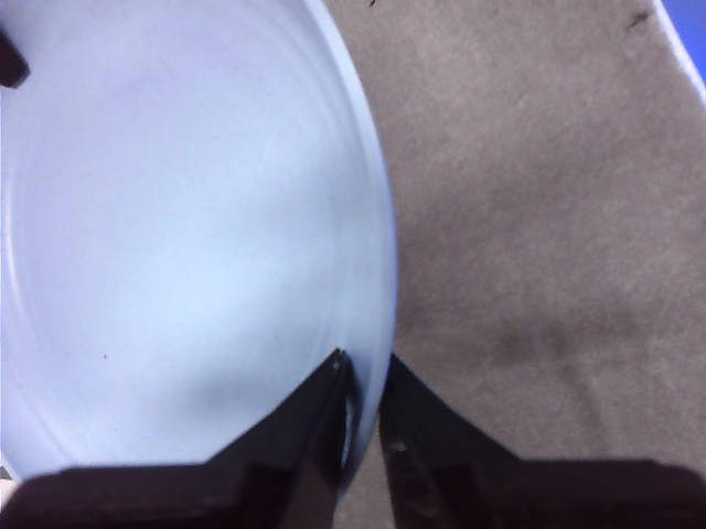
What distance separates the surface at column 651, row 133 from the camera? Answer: roughly 23.3cm
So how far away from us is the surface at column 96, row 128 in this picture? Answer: roughly 16.7cm
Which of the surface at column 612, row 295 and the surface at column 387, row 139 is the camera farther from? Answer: the surface at column 387, row 139
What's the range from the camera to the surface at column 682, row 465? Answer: roughly 24.3cm
